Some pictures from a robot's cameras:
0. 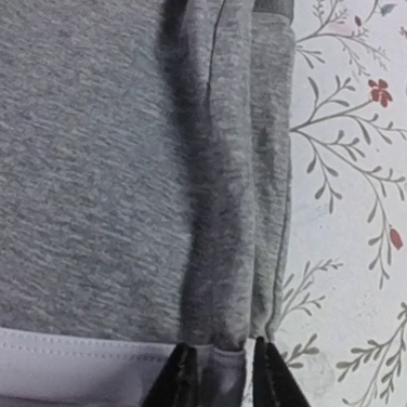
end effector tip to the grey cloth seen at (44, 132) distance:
85 mm
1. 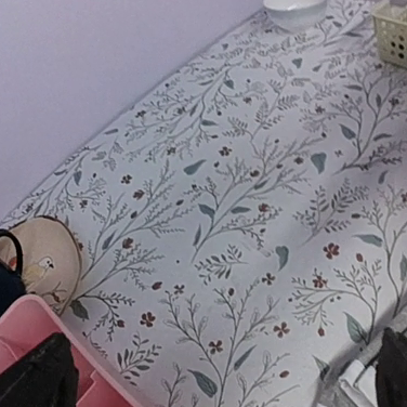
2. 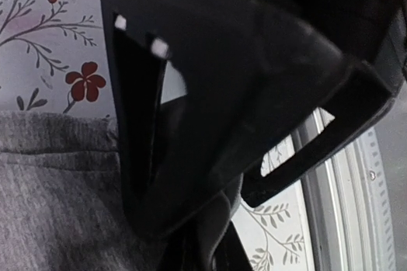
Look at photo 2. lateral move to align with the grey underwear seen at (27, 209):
Left 57 mm
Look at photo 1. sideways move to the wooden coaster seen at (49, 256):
Left 224 mm
